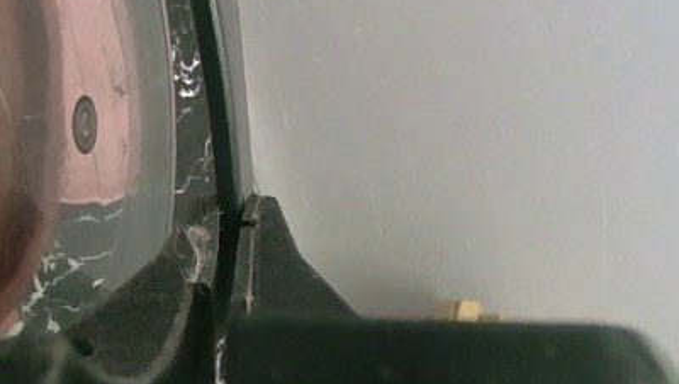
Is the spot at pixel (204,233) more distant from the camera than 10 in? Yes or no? No
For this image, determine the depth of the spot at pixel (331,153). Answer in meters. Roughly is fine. 0.72
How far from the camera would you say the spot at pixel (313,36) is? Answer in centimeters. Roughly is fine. 68
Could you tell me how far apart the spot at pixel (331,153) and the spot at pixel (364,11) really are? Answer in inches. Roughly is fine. 6
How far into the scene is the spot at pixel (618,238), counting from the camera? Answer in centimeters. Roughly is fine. 68
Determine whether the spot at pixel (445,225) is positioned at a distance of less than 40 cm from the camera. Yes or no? No
